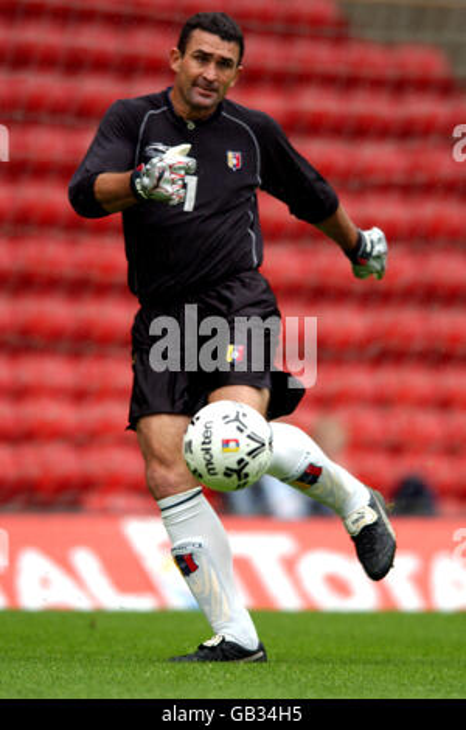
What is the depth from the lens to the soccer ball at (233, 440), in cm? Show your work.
Edges: (228, 400), (228, 492)
Real size parallel to the image plane ≈ 26.7 cm
Size in pixels = 492 − 400 = 92 px
Focal length ≈ 2730 px
Depth = focal length × real size / size in pixels = 2730 × 26.7 / 92 = 792.3 cm
